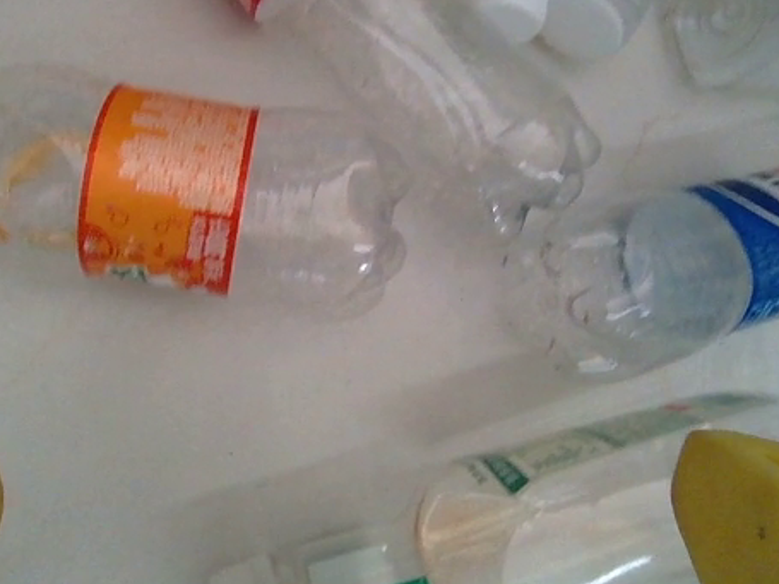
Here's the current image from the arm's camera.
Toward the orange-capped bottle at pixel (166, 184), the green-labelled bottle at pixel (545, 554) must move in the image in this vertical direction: up.
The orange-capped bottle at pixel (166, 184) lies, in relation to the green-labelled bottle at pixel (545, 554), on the left side of it in the image.
